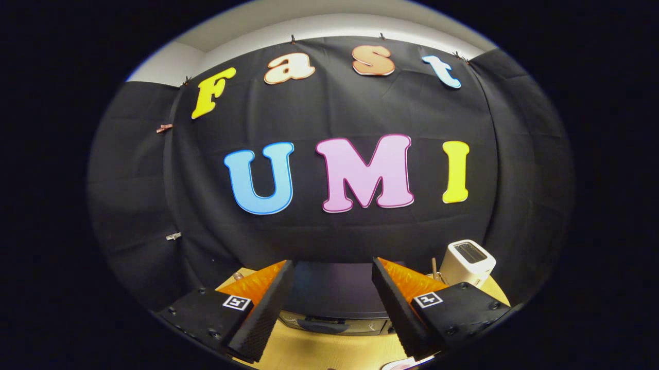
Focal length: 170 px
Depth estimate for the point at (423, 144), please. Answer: 57.3cm
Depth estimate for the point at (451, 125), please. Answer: 54.6cm
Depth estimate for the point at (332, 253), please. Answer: 66.9cm
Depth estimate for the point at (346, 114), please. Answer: 57.9cm
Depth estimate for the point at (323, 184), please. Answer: 62.5cm
